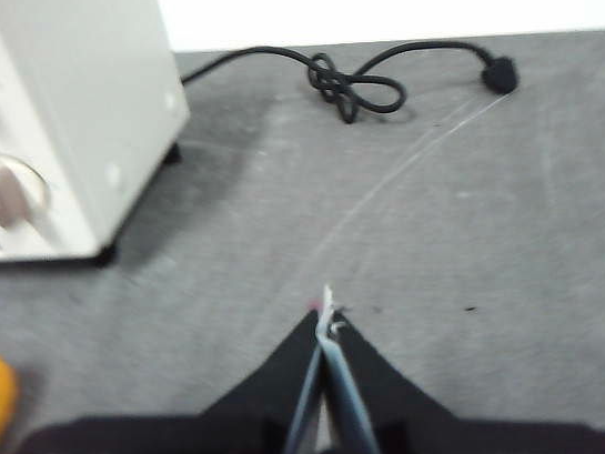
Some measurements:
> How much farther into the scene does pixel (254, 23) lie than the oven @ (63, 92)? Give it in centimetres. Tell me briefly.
by 44cm
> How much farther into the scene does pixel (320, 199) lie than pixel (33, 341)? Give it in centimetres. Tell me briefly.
by 9cm
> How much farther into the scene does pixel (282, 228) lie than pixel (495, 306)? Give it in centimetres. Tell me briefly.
by 9cm
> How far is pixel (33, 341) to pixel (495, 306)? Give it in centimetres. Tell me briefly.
27cm
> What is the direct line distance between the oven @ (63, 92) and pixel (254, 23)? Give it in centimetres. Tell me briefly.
50cm or so.
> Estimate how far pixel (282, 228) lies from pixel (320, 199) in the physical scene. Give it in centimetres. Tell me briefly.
About 5cm apart.
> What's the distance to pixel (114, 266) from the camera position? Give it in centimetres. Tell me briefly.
Roughly 35cm.
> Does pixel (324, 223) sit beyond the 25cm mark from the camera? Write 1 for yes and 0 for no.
1
